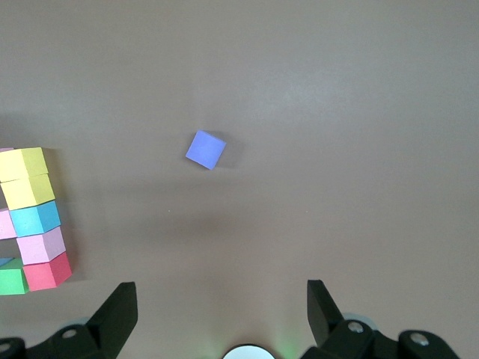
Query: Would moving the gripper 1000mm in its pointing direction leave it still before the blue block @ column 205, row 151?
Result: No
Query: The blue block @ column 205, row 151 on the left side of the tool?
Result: Yes
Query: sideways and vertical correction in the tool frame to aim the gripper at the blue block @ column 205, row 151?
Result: Left by 56mm / up by 69mm
